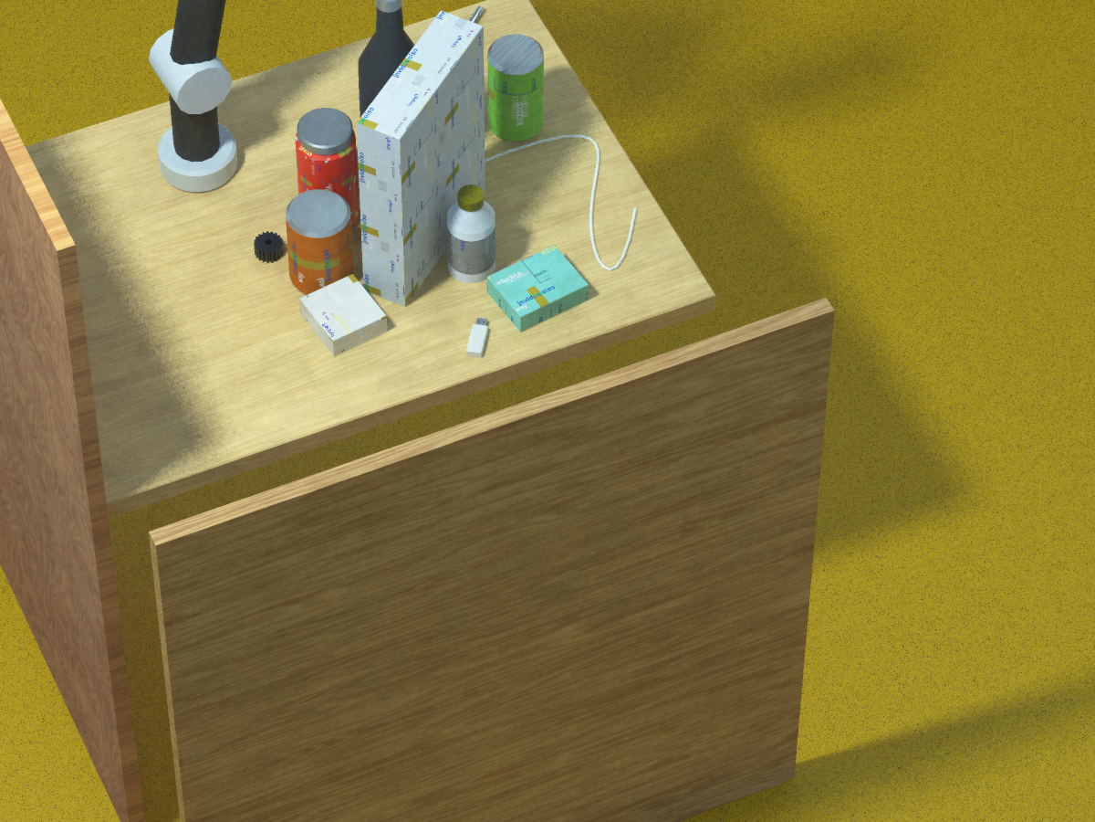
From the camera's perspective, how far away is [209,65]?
16.041 feet

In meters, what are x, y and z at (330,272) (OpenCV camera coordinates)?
(-0.248, -0.158, 4.890)

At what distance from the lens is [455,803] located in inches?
196.77

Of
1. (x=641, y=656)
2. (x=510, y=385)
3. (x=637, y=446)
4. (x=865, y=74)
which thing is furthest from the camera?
(x=865, y=74)

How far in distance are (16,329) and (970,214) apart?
1.627 meters

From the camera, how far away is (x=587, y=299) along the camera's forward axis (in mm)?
4920

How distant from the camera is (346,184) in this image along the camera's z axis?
492.4cm

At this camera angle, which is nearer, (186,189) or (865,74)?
(186,189)

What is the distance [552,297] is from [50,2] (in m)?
1.511

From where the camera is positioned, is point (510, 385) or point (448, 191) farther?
point (510, 385)

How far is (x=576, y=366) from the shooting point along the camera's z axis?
5708 mm

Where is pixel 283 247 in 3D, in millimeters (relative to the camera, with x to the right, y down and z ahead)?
(-306, -190, 4960)

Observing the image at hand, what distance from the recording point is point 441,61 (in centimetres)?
477.4

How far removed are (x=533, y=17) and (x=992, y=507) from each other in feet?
3.004

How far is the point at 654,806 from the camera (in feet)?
17.042

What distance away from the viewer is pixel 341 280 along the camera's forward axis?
490.3 centimetres

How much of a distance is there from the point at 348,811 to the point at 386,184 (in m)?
0.728
